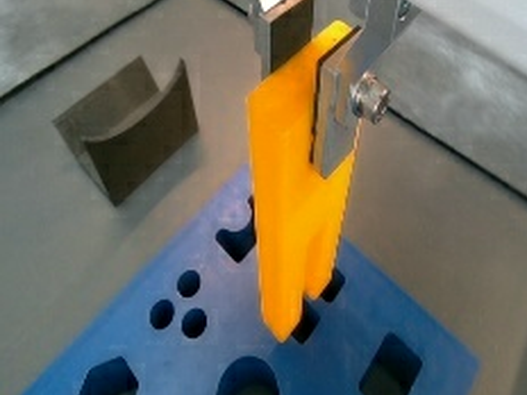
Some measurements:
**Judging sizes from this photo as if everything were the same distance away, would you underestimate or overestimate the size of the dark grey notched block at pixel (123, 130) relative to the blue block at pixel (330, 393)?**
underestimate

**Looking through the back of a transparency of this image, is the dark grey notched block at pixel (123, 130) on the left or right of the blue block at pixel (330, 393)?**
right

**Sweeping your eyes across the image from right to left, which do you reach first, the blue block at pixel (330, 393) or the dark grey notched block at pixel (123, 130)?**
the blue block

